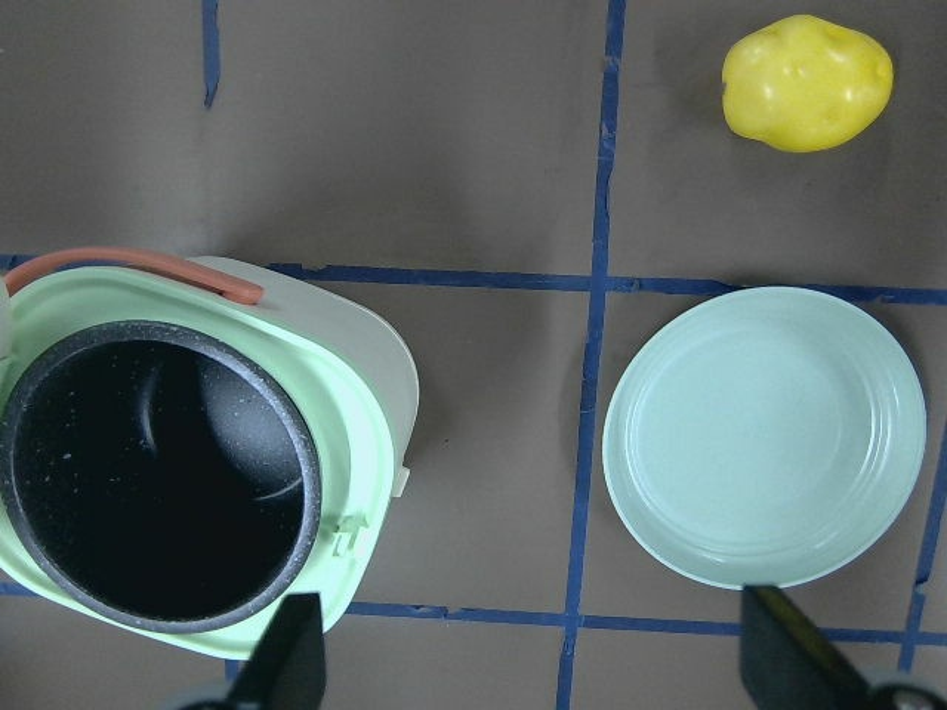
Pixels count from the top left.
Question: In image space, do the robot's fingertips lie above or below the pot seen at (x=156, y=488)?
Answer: below

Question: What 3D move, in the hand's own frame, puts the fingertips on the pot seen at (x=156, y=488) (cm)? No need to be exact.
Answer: 19cm to the left / 4cm down / 21cm forward

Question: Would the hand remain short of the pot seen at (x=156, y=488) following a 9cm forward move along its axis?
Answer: yes

